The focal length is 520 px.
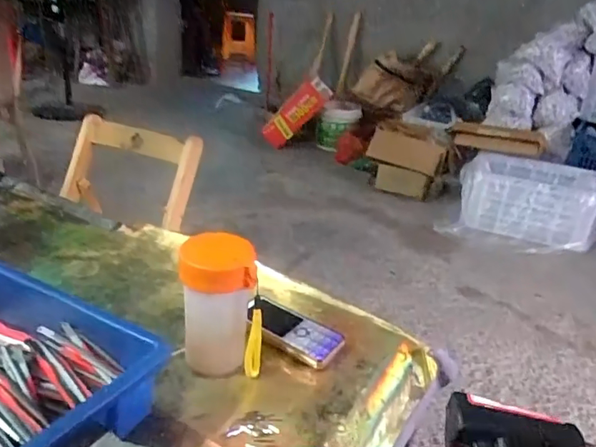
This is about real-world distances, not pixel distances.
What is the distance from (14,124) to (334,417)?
1.86 meters

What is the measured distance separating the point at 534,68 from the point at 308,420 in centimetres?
258.5

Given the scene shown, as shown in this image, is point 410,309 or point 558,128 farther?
point 558,128

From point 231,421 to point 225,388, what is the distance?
0.04 metres

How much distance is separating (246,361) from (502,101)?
2364 millimetres

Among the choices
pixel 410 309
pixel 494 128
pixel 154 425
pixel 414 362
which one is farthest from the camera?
pixel 494 128

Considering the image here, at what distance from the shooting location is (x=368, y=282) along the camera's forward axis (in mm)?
1923

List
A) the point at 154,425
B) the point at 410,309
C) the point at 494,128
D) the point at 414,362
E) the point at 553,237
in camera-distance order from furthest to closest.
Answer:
the point at 494,128 > the point at 553,237 > the point at 410,309 > the point at 414,362 > the point at 154,425

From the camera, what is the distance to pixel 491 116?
8.242ft

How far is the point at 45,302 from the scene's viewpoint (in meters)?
0.50

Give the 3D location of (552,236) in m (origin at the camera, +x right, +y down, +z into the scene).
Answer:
(1.069, 0.056, 2.181)

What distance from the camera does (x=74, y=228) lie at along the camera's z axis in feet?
2.51

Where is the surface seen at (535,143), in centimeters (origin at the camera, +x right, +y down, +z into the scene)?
(114.0, -38.2, 248.6)

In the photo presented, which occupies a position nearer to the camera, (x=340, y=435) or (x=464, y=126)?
(x=340, y=435)

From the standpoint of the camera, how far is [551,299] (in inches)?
76.27

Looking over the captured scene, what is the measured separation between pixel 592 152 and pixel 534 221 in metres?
0.48

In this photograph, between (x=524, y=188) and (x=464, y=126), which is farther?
(x=464, y=126)

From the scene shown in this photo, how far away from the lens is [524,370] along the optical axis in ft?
4.81

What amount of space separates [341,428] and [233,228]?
1.64 metres

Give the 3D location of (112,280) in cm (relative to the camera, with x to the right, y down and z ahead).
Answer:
(-23.0, 7.1, 64.3)

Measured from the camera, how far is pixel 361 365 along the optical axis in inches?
21.93

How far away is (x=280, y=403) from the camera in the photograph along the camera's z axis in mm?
500

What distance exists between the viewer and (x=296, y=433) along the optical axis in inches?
18.37
